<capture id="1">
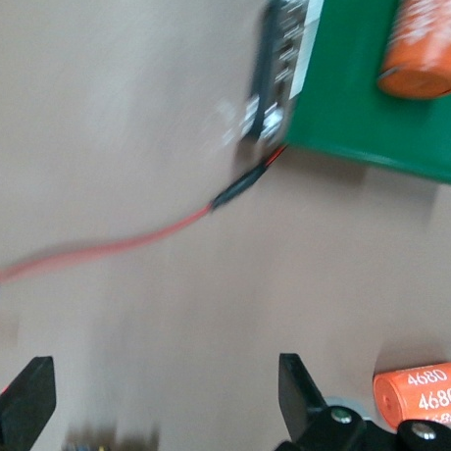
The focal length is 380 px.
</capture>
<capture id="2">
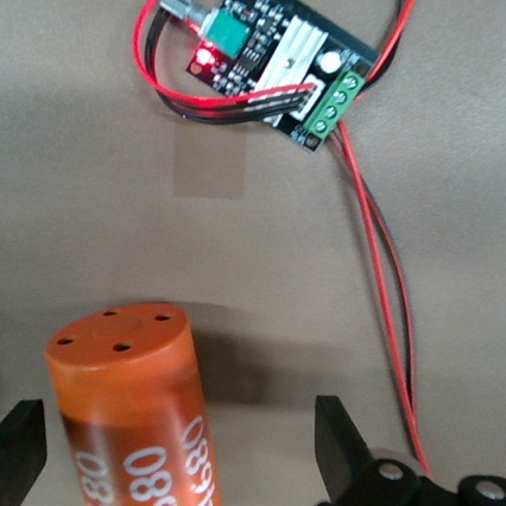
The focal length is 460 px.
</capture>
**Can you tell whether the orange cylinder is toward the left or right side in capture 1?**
right

